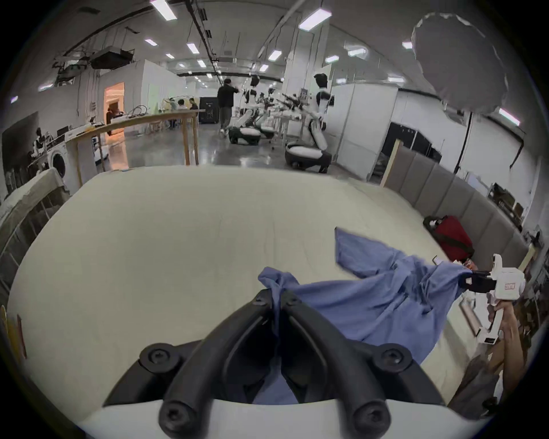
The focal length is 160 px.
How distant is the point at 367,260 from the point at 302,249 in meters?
0.18

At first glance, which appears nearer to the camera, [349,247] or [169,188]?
[349,247]

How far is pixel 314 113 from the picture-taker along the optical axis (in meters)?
1.83

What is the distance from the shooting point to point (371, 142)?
2233 mm

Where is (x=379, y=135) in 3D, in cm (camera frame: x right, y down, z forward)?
(169.7, -136.9, 204.7)

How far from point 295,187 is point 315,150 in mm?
1855

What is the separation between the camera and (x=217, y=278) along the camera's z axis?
290 millimetres

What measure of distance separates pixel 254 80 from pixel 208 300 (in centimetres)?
383.4

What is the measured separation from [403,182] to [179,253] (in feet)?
4.17

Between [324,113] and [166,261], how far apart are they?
2424 millimetres

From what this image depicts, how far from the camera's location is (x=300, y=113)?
2.02m

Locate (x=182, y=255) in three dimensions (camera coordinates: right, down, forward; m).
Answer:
(-0.202, 0.078, 0.315)

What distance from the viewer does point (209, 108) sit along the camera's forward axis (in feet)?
19.12

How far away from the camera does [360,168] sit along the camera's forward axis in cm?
258.3

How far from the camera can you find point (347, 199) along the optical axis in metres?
0.71

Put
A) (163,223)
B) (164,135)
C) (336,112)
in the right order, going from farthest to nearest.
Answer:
1. (164,135)
2. (336,112)
3. (163,223)

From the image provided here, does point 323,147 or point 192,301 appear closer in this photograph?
point 192,301

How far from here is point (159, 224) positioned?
0.37 m

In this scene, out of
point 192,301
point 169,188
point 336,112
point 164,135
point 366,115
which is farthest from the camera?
point 164,135

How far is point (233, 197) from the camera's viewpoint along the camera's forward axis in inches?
21.53

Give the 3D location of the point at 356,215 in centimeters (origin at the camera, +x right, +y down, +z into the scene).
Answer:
(32.2, -2.0, 59.2)

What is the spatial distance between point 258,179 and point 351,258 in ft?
1.67
